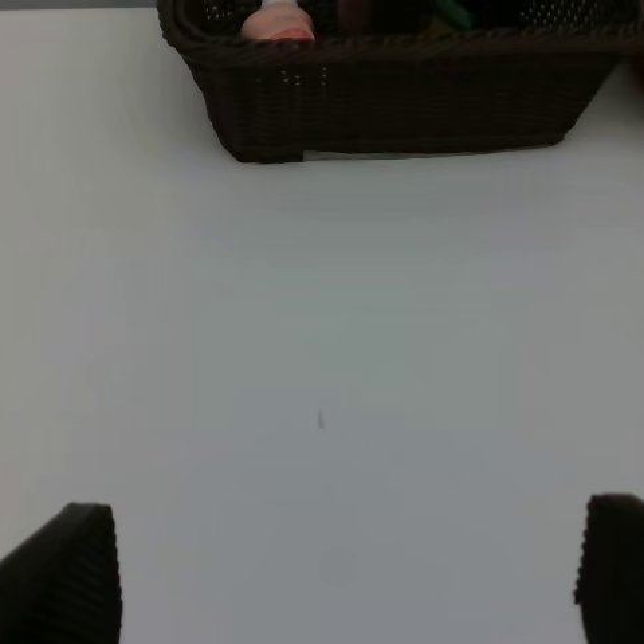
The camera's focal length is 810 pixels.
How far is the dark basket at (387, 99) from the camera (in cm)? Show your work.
Real size ~ 25.5 cm
Opposite edges: (195, 81), (604, 81)
Size in the image = 604 - 195 = 409 px
Depth = focal length * real size / size in the image = 810 * 25.5 / 409 = 50.5 cm
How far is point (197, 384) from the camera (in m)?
0.451
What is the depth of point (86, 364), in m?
0.454
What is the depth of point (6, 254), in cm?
49.8
